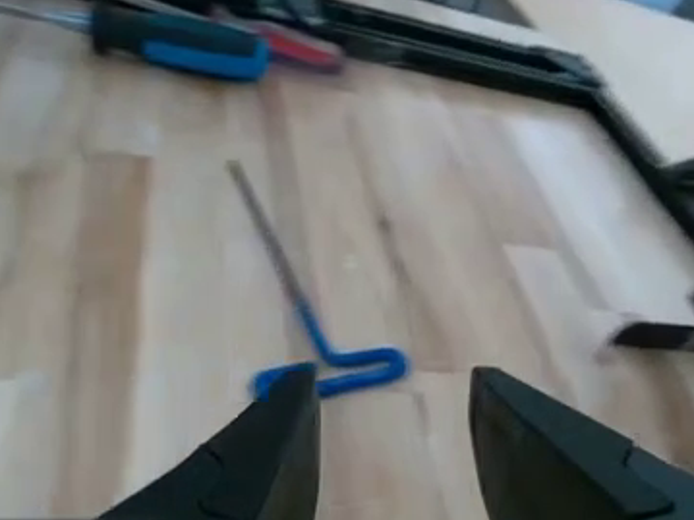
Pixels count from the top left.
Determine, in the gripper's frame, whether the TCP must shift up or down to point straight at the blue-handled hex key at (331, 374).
You'd move down.
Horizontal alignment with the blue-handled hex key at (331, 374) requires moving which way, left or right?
Easy: left.
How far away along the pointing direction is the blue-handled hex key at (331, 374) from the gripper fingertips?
Estimated 16.6 centimeters.
